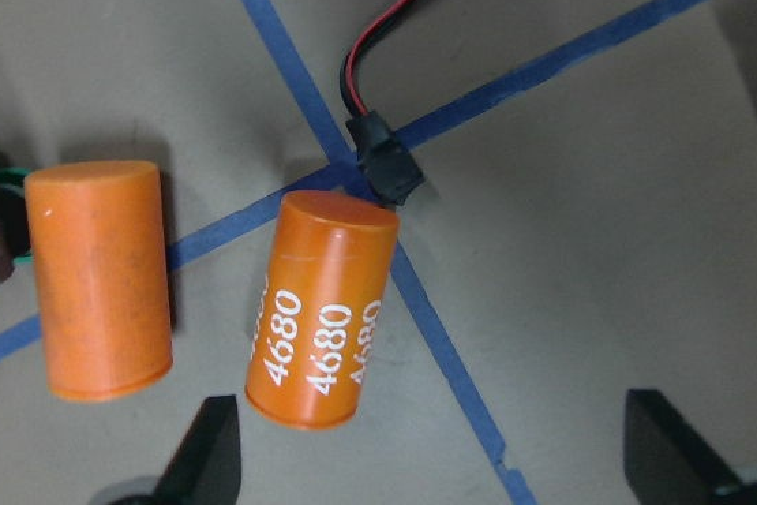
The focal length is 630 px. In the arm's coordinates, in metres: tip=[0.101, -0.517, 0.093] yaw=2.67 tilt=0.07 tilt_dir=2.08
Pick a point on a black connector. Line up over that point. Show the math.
Black connector: pixel (390, 169)
Going straight down, the gripper lands at: (392, 275)
Gap right in the picture ≈ -0.002 m
Gap up in the picture ≈ 0.047 m
Picture right, in the arm's axes = (cos(yaw), sin(yaw)) = (cos(2.67), sin(2.67)) = (-0.891, 0.454)
Picture up, in the arm's axes = (-sin(yaw), cos(yaw)) = (-0.454, -0.891)
Move = gap right * picture right + gap up * picture up = -0.002 * (-0.891, 0.454) + 0.047 * (-0.454, -0.891) = (-0.020, -0.043) m
New position = tip + move = (0.101, -0.517) + (-0.020, -0.043) = (0.081, -0.560) m
Distance to move = sqrt((-0.020)^2 + (-0.043)^2) = 0.047 m
Lined up before the move (within 0.02 m)? 0.047 >= 0.02, so no
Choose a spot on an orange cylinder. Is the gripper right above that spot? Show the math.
Orange cylinder: pixel (93, 210)
Going straight down, the gripper lands at: (392, 275)
Gap right in the picture ≈ -0.108 m
Gap up in the picture ≈ 0.039 m
Picture right, in the arm's axes = (cos(yaw), sin(yaw)) = (cos(2.67), sin(2.67)) = (-0.891, 0.454)
Picture up, in the arm's axes = (-sin(yaw), cos(yaw)) = (-0.454, -0.891)
Move = gap right * picture right + gap up * picture up = -0.108 * (-0.891, 0.454) + 0.039 * (-0.454, -0.891) = (0.079, -0.084) m
New position = tip + move = (0.101, -0.517) + (0.079, -0.084) = (0.180, -0.601) m
Distance to move = sqrt(0.079^2 + (-0.084)^2) = 0.115 m
Lined up (within 0.02 m)? 0.115 >= 0.02, so no
